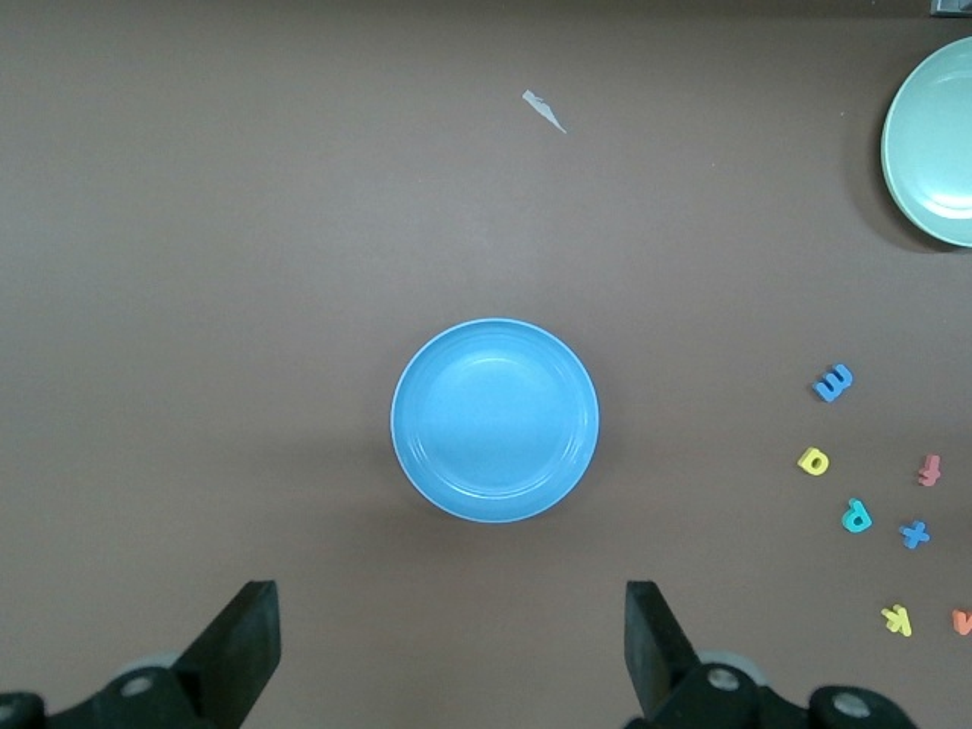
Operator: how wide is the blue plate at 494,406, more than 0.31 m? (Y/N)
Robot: N
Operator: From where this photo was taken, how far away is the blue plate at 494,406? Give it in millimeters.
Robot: 580 mm
